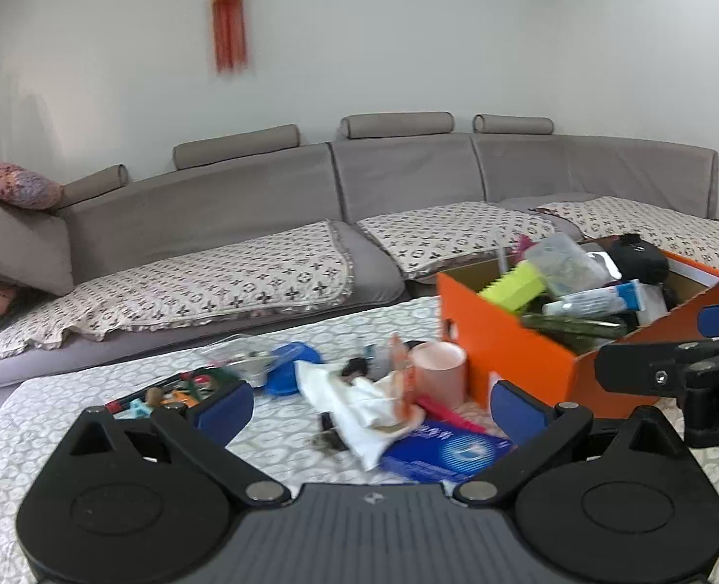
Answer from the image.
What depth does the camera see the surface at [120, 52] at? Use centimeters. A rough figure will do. 116 cm.
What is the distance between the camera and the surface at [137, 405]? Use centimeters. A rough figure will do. 36 cm.
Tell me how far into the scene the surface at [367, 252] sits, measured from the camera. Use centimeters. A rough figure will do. 106 cm.
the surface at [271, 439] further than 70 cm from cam No.
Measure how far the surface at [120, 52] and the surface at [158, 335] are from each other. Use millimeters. 1429 mm.
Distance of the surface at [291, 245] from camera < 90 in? Yes.
